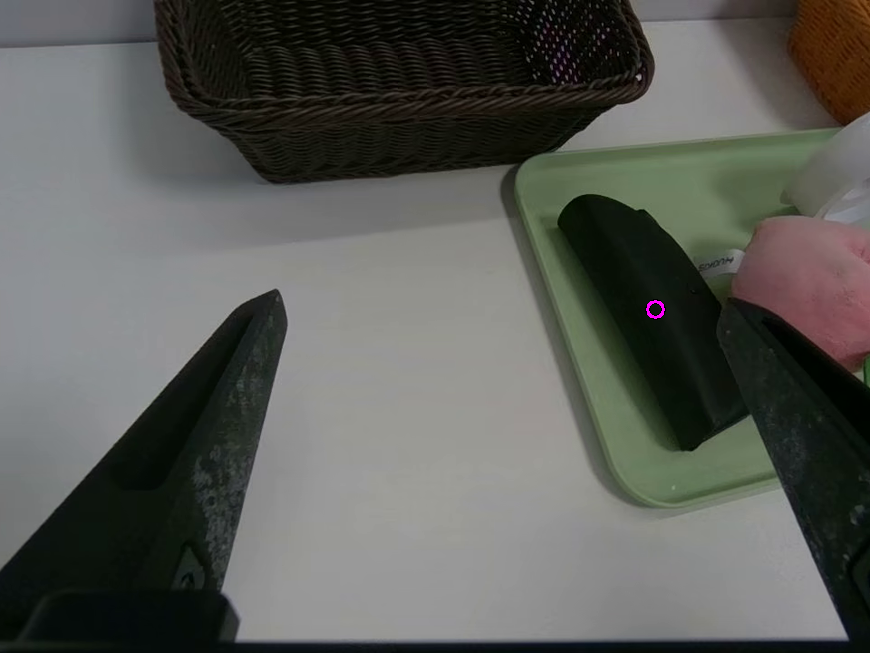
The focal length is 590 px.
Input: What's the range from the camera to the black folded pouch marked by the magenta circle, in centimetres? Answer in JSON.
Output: {"result_cm": 35.9}
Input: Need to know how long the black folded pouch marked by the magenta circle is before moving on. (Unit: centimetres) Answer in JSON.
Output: {"result_cm": 16.7}
